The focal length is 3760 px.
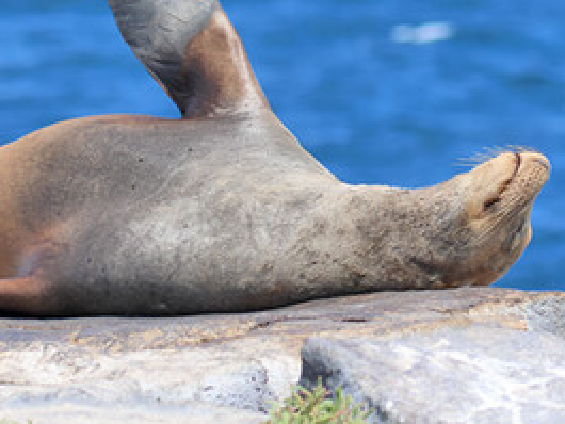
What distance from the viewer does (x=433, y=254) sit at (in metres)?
13.8

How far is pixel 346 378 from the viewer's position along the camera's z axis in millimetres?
11525

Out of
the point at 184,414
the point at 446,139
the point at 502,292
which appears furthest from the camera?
the point at 446,139

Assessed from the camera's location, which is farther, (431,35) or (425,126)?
(431,35)

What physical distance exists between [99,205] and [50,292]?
50 centimetres

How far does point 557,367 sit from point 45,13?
59525 millimetres

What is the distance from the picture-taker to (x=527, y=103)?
2262 inches

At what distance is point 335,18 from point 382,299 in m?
56.8

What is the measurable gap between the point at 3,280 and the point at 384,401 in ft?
12.6

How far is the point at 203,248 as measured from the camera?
1420 cm

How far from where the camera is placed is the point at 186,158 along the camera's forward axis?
49.4 ft

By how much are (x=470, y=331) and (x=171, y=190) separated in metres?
2.54

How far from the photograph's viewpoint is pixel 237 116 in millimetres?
15589

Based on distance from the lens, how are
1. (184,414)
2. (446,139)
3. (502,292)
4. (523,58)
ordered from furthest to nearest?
(523,58) → (446,139) → (502,292) → (184,414)

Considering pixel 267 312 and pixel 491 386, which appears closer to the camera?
pixel 491 386

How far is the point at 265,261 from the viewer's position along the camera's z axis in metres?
14.1

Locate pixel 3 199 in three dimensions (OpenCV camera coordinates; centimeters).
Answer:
(-114, -5, 1539)

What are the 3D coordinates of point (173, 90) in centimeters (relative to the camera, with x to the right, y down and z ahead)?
(-46, -52, 1594)

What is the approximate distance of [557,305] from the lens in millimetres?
13544

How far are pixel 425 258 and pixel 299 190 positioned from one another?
78 centimetres

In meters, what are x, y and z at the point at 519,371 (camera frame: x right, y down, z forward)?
(0.74, 0.50, 11.84)

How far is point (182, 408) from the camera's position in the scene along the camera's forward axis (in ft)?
37.0
